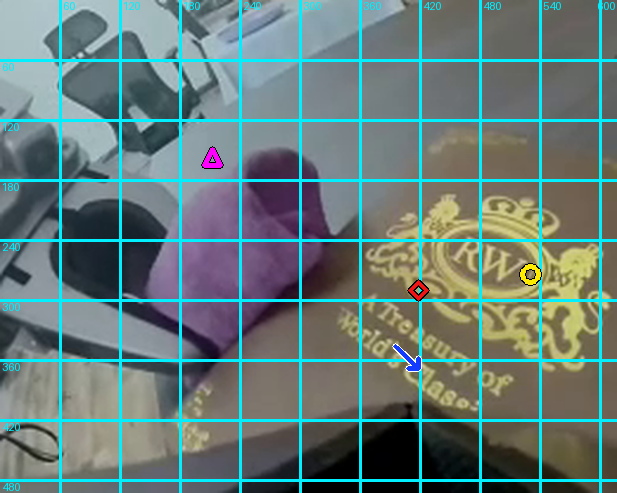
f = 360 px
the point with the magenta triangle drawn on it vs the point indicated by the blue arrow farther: point with the magenta triangle drawn on it
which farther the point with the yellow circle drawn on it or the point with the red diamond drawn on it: point with the red diamond drawn on it
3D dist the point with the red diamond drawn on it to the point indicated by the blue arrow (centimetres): 3.2
